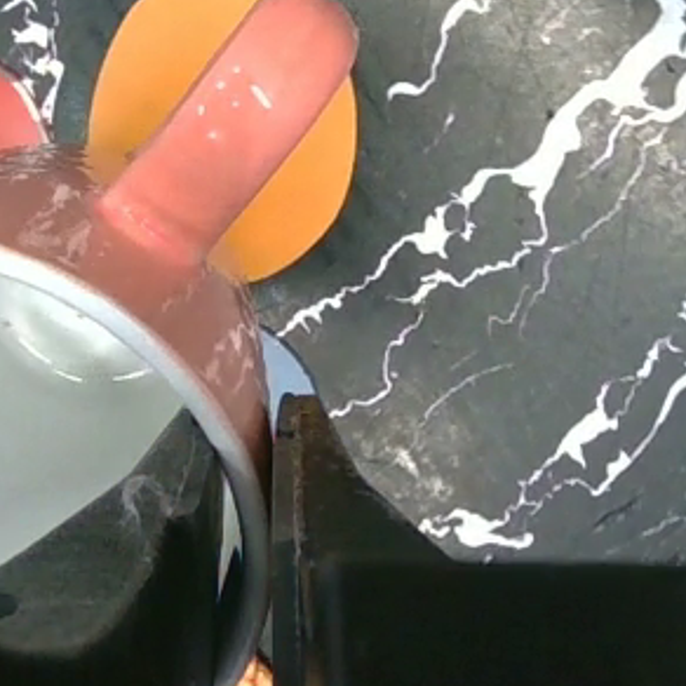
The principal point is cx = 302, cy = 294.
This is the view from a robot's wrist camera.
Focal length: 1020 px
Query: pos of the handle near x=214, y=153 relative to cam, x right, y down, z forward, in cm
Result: [-1.1, -1.7, 12.4]
